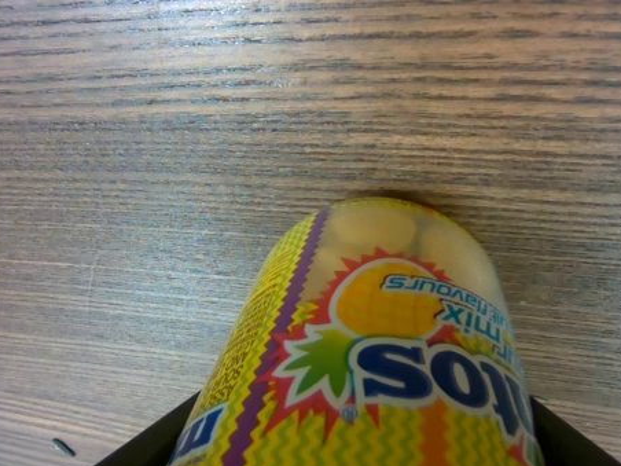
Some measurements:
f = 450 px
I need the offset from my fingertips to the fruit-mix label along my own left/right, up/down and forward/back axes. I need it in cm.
Should be 0.1 cm right, 2.9 cm up and 2.8 cm back.
